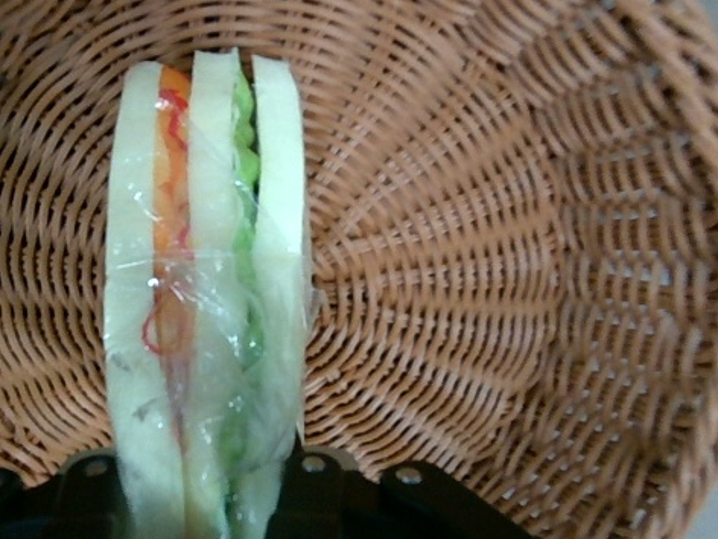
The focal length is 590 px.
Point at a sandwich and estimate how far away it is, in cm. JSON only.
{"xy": [207, 305], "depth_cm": 12.8}
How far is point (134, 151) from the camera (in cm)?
14.0
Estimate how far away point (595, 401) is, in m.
0.20
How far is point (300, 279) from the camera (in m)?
0.14
